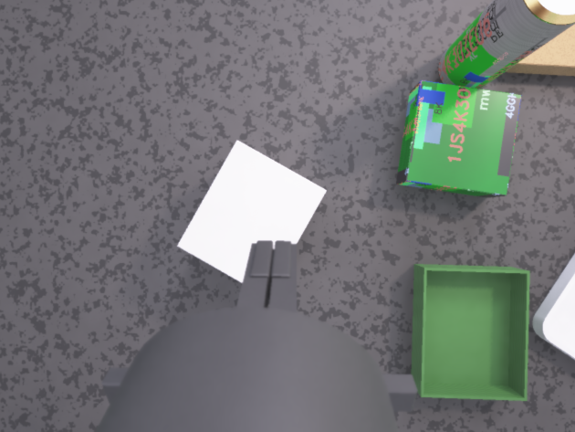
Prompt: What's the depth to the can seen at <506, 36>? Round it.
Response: Its depth is about 0.25 m.

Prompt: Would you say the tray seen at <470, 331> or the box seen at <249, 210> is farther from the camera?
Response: My answer is the tray.

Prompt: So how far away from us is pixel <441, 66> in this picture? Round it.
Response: About 0.34 m from the camera.

